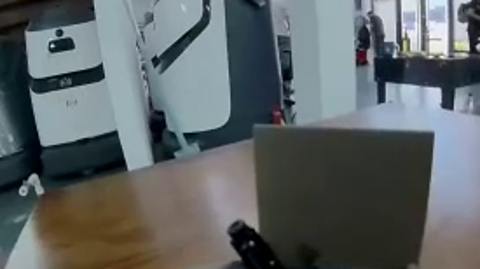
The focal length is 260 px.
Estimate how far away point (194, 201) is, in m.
0.37
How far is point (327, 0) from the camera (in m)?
1.05
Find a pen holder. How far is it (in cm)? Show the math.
Pixel: (342, 196)
Edges: (257, 195), (428, 200)
Size in pixels = sqrt((428 - 257)^2 + (200 - 195)^2) = 171 px
Physical size ≈ 8.1 cm
Depth = focal length * physical size / size in pixels = 260 * 8.1 / 171 = 12.3 cm
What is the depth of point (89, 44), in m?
1.40
